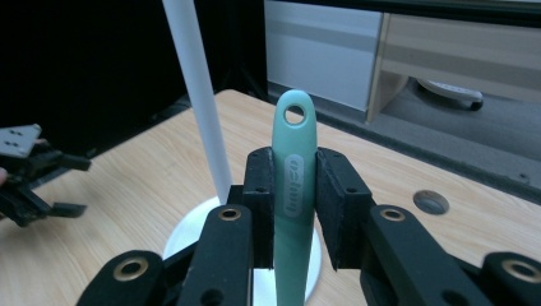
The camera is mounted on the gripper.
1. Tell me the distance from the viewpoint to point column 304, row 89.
1.83 metres
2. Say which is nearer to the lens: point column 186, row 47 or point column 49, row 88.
point column 186, row 47
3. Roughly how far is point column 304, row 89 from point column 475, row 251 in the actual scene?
1.58 metres
